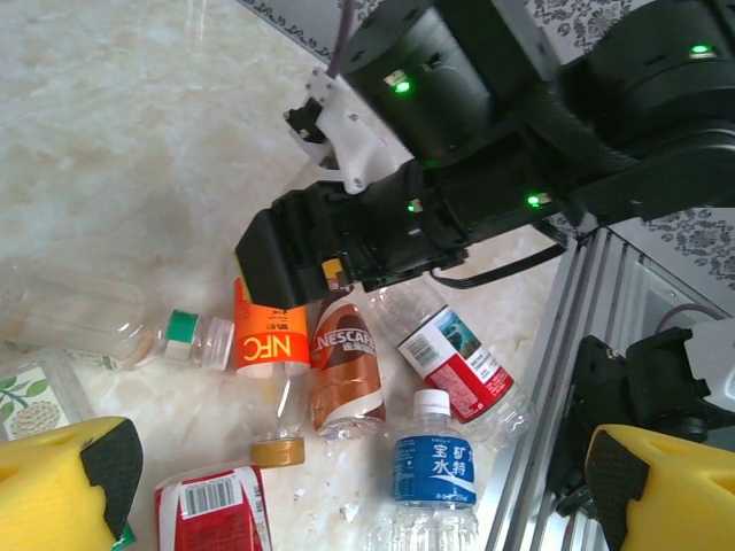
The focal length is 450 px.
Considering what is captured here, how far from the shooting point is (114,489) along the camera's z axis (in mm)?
86

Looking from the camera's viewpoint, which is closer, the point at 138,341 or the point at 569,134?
the point at 569,134

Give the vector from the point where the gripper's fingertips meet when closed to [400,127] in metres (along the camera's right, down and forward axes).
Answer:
(0.016, -0.098, 0.096)

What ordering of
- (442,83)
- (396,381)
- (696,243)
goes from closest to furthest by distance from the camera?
(442,83), (396,381), (696,243)

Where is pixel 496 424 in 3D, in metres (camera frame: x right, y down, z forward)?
(0.117, 0.124, 0.385)

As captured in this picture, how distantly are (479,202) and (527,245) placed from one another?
40.4 cm

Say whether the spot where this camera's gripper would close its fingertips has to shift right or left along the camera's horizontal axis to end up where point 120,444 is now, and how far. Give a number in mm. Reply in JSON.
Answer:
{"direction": "left", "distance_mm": 48}

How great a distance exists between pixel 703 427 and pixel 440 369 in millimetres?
214

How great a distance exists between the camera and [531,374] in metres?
0.49

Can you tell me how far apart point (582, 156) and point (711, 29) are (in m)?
0.06

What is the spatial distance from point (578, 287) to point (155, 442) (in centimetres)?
52.3

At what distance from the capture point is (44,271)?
0.36 metres

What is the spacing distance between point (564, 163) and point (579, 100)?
0.112 ft

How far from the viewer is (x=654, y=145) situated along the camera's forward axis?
0.16 meters

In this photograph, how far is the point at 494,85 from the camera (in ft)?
0.58

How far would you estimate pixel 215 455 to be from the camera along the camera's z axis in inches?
13.47

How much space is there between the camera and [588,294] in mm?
585

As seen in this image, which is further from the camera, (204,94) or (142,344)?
(204,94)

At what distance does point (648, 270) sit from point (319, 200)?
600mm

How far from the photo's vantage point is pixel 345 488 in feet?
1.19

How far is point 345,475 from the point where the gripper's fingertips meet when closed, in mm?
303

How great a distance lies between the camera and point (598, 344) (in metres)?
0.53

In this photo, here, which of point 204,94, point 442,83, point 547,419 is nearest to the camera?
point 442,83

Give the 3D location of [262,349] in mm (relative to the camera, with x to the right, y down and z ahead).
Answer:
(-73, 52, 337)

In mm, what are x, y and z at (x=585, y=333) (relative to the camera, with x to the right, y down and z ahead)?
(274, 66, 547)

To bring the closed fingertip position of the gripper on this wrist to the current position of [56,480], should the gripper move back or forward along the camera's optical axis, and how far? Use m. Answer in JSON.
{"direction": "back", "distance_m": 0.024}
